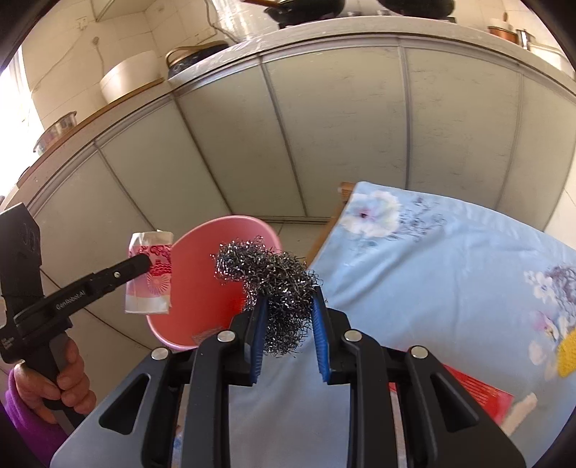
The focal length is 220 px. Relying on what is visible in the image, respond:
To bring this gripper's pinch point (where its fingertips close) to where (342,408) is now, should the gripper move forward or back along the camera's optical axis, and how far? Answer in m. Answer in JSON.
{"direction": "forward", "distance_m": 0.020}

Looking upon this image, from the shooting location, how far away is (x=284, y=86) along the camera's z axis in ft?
1.784

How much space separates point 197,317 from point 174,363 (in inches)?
13.89

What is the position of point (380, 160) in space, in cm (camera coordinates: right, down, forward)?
(29.2, -24.6, 63.6)

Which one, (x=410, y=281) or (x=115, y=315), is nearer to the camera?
(x=410, y=281)

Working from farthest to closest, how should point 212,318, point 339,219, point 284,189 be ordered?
point 284,189 → point 212,318 → point 339,219

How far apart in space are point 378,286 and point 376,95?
534 mm

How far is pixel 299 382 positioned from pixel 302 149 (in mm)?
677

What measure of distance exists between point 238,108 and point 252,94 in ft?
0.253

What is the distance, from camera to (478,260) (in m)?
0.196

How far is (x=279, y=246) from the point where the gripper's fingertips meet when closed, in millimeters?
153

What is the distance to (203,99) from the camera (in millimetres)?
628

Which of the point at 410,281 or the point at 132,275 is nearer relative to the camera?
the point at 132,275

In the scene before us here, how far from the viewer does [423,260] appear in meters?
0.224

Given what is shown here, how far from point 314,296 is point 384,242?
182 millimetres

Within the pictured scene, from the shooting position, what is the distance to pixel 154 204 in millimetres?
647

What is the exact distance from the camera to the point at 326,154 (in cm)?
68.7

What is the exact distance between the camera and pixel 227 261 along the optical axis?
12.7 centimetres

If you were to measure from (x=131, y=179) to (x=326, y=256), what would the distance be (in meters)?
0.643

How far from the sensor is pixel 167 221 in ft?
2.325

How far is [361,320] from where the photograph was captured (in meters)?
0.202

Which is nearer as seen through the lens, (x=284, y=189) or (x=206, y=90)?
(x=206, y=90)

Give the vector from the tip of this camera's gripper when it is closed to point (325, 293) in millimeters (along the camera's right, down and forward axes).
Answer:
(38, 23, 102)

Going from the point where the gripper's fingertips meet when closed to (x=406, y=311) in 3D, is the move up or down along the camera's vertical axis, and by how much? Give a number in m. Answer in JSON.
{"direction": "down", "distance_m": 0.039}

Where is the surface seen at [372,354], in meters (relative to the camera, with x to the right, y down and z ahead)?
(0.029, 0.041, 0.066)

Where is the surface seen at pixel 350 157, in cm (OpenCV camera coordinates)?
(19.7, -25.9, 66.3)

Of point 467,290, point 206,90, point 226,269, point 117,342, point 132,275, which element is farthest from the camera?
point 206,90
